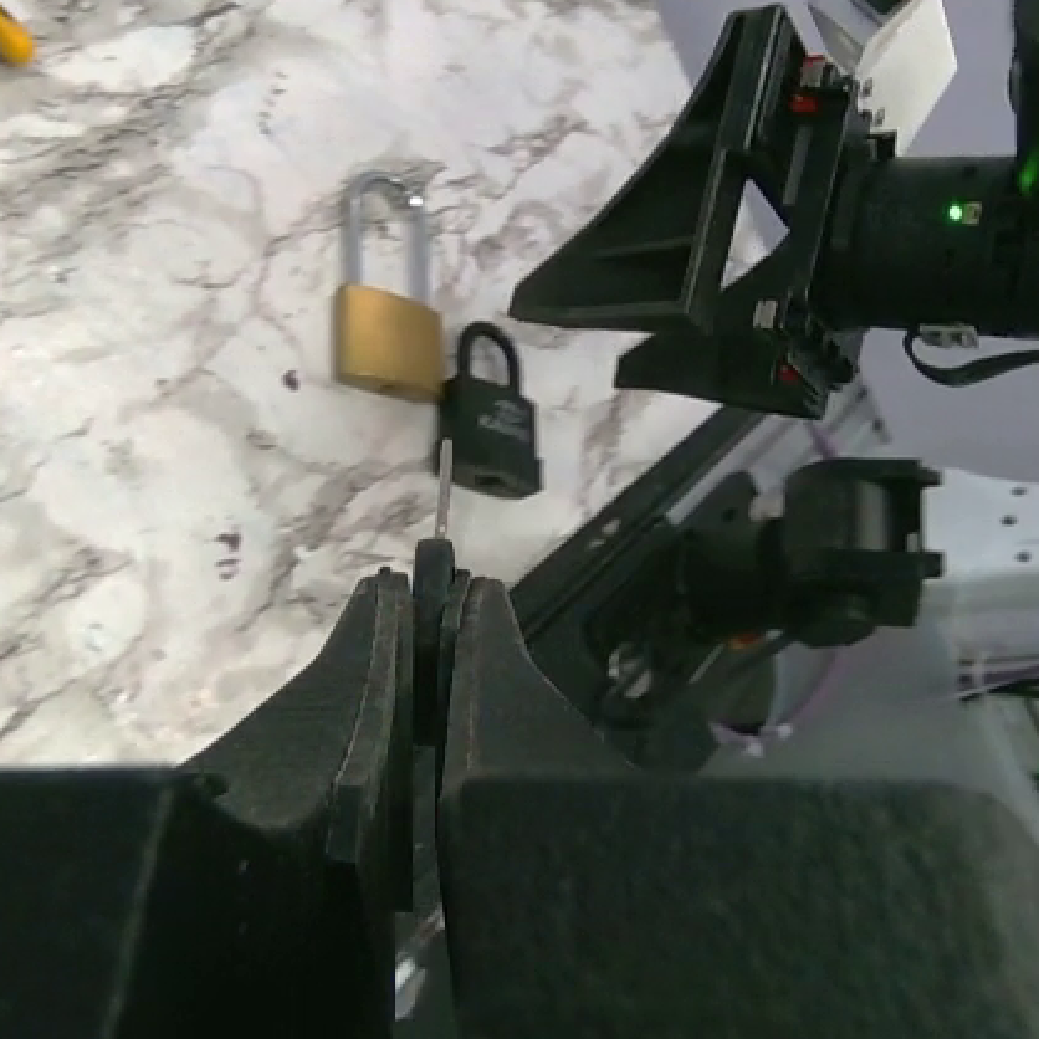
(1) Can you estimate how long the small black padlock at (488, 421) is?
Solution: 9.1 cm
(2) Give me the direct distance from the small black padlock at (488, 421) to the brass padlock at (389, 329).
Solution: 6.4 cm
